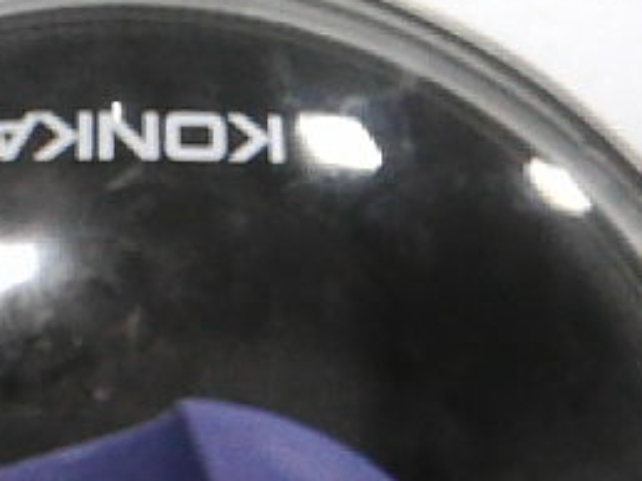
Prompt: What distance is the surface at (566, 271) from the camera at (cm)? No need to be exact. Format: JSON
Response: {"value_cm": 20}

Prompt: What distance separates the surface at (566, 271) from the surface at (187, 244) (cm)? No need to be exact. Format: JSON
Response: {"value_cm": 6}

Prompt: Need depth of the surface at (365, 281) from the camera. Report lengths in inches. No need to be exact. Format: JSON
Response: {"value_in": 7}

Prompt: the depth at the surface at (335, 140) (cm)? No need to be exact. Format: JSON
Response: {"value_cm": 19}

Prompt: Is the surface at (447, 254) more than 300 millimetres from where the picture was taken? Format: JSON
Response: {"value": false}

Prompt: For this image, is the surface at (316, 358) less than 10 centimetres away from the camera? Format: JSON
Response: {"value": false}

